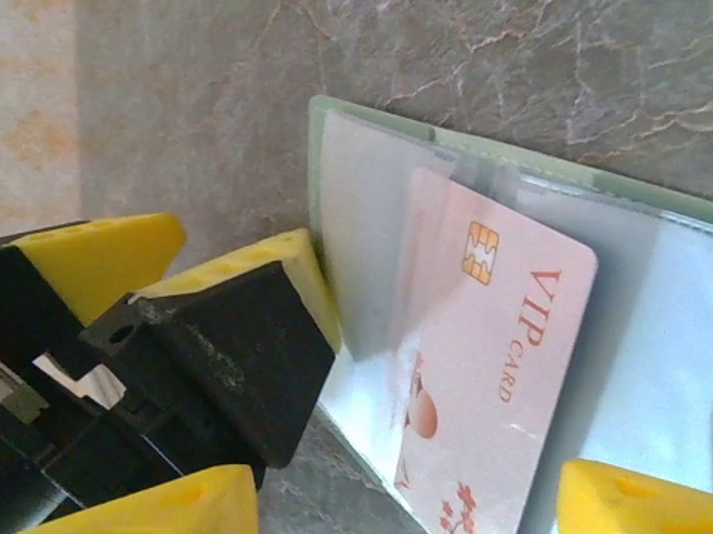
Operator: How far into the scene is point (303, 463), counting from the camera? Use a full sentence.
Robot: The z-distance from the camera to point (303, 463) is 22.2 centimeters.
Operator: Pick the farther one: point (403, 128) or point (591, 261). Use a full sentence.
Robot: Of point (403, 128) and point (591, 261), the one farther from the camera is point (403, 128).
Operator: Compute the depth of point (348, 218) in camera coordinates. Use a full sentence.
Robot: In camera coordinates, point (348, 218) has a depth of 17.2 centimeters.
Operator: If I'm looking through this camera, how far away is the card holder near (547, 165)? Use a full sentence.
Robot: From where the picture was taken, the card holder near (547, 165) is about 11.6 centimeters away.
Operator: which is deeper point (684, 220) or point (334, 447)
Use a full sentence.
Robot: Comparing how far point (684, 220) and point (334, 447) are from the camera, the farther is point (334, 447).
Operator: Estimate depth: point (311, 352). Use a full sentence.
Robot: Point (311, 352) has a depth from the camera of 16.6 centimeters.
